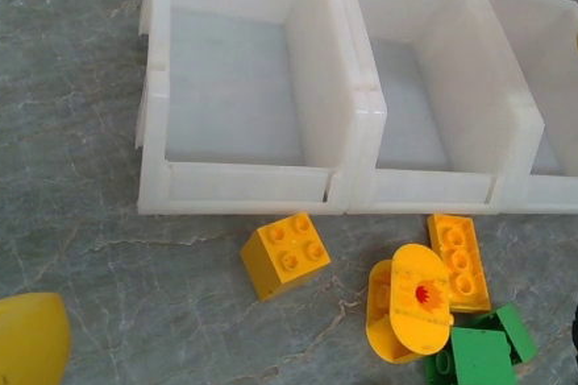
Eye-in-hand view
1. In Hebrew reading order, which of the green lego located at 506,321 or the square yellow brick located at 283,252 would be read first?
The green lego
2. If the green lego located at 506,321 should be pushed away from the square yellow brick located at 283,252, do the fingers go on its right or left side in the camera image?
Left
